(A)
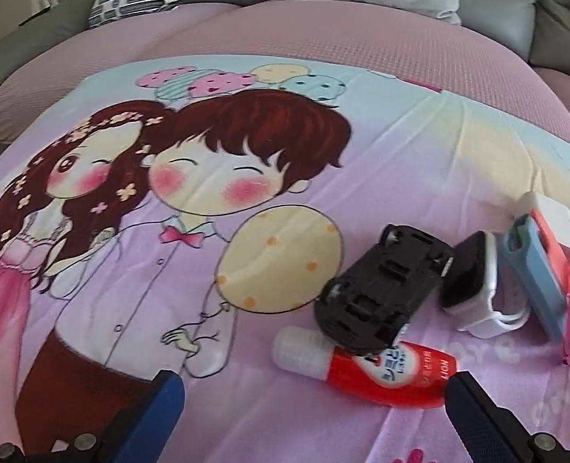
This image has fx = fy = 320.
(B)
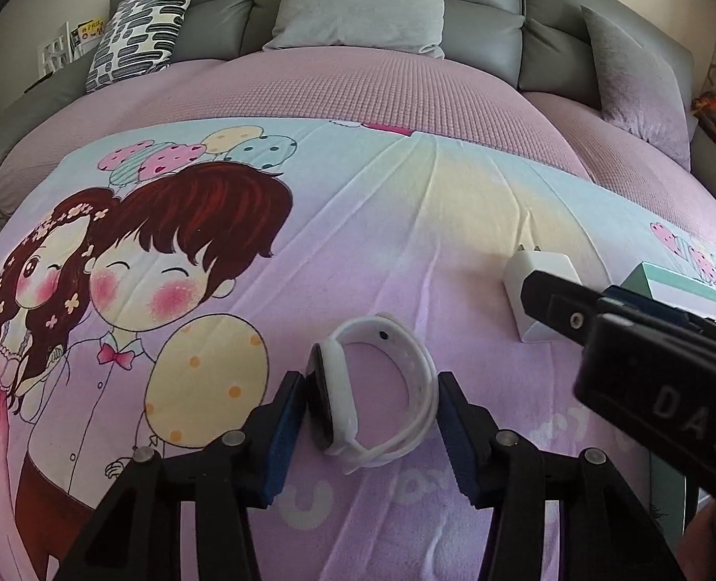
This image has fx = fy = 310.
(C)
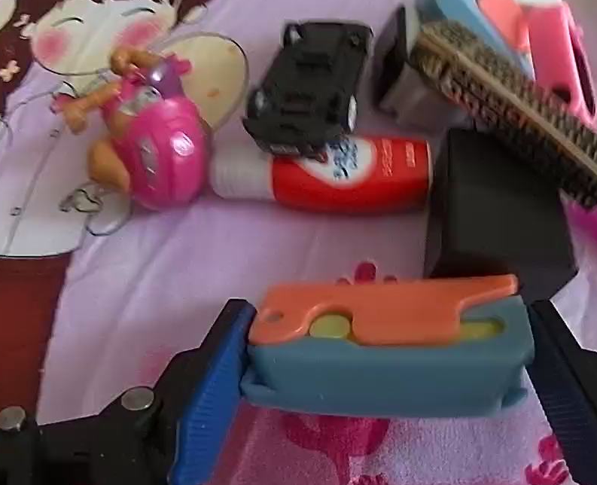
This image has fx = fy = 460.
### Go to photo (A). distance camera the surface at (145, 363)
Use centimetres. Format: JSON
{"answer_cm": 12.7}

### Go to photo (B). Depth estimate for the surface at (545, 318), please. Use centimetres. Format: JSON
{"answer_cm": 12.0}

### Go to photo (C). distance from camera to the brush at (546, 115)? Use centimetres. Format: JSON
{"answer_cm": 12.3}

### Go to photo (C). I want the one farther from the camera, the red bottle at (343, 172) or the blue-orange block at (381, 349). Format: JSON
{"answer": "red bottle"}

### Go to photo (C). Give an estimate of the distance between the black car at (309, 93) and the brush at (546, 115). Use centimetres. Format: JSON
{"answer_cm": 7.7}

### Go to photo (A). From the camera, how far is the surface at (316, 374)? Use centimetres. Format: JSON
{"answer_cm": 11.6}

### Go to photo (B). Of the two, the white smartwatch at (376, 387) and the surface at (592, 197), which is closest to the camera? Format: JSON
{"answer": "white smartwatch at (376, 387)"}

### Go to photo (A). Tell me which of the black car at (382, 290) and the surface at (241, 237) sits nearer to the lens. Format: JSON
{"answer": "black car at (382, 290)"}

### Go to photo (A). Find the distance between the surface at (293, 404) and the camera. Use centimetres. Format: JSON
{"answer_cm": 11.5}

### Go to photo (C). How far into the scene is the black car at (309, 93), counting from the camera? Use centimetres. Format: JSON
{"answer_cm": 14.7}

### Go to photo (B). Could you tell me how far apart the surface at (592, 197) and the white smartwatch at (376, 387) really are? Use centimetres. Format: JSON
{"answer_cm": 28.1}

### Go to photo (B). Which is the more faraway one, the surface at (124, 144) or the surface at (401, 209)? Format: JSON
{"answer": "surface at (124, 144)"}

